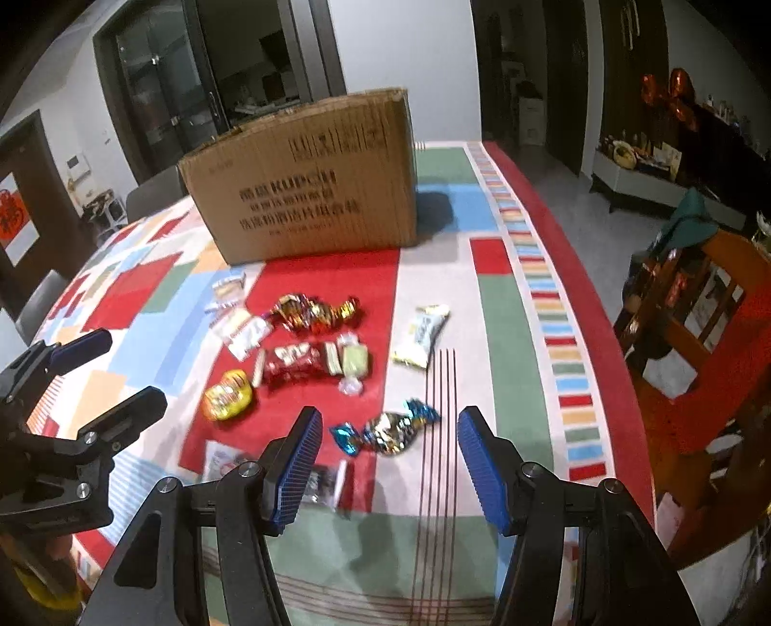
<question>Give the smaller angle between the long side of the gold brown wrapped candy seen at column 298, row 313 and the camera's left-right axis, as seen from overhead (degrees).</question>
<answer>9</answer>
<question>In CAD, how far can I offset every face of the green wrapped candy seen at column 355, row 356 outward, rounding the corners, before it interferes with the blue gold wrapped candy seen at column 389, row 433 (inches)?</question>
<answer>1.4</answer>
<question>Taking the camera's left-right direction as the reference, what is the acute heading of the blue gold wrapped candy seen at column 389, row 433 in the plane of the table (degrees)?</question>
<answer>19</answer>
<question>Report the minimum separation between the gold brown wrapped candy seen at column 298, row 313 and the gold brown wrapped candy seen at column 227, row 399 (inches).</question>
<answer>2.0</answer>
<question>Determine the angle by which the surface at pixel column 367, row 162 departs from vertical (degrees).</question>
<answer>1</answer>
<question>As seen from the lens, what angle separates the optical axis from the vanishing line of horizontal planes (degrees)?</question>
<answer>46</answer>
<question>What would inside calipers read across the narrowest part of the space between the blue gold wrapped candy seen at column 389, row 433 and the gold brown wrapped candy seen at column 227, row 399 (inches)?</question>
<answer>2.8</answer>
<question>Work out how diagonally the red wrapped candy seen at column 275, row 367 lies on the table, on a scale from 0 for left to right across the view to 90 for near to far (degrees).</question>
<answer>9</answer>
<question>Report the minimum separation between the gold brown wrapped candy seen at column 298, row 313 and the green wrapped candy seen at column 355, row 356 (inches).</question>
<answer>1.0</answer>
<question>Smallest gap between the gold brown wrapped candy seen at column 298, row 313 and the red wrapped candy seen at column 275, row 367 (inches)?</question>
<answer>0.6</answer>
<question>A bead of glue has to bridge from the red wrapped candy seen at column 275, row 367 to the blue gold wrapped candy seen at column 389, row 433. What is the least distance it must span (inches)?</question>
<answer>1.7</answer>
